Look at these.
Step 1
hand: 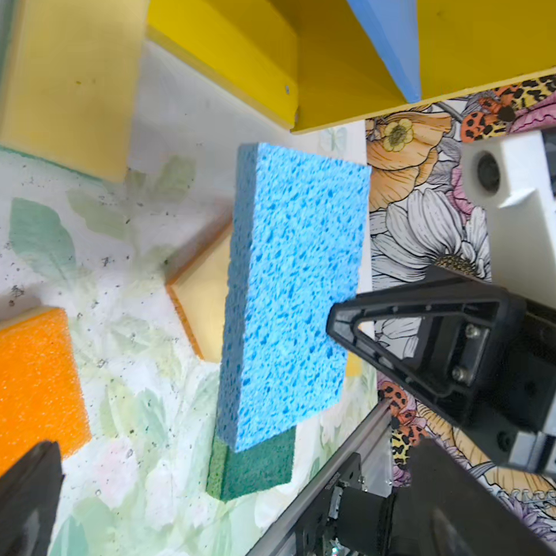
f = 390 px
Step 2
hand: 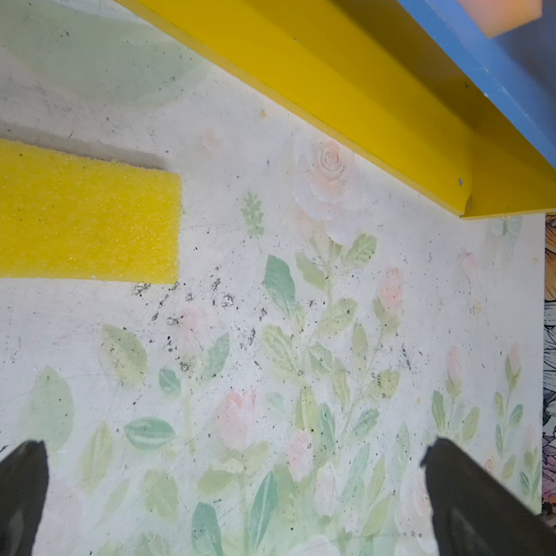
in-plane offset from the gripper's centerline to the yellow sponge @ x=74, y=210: Left by 9cm, up by 0cm
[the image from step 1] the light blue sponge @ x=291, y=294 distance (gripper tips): 9cm
